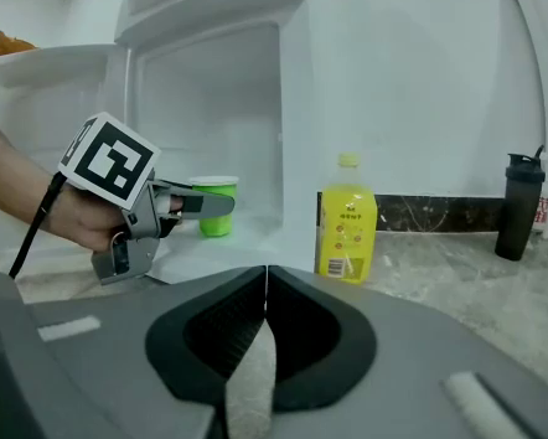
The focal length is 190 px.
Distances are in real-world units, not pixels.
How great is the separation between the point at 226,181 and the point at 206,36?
0.210m

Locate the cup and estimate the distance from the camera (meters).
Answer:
(216, 226), 0.268 meters

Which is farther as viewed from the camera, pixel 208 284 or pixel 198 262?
pixel 198 262

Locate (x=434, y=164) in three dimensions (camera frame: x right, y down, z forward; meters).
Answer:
(0.411, -0.118, 0.380)

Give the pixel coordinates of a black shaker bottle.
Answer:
[518, 206]

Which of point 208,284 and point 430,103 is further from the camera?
point 430,103

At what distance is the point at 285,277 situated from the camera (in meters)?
0.100

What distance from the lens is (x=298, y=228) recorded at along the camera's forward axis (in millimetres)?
226

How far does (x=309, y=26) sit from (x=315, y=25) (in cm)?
34.8

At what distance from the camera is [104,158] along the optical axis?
4.50 inches

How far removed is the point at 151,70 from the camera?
0.676 feet

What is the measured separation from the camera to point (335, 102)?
393 millimetres

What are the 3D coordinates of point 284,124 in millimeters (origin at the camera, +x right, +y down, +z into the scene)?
(12, -103, 186)

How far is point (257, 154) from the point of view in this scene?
0.366 metres

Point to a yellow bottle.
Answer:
[346, 232]

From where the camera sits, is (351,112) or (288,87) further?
(351,112)

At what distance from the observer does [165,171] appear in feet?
1.000

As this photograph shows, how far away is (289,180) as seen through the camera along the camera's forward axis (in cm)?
20.9

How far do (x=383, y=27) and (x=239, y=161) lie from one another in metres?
0.515

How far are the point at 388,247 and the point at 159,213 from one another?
1.504 feet
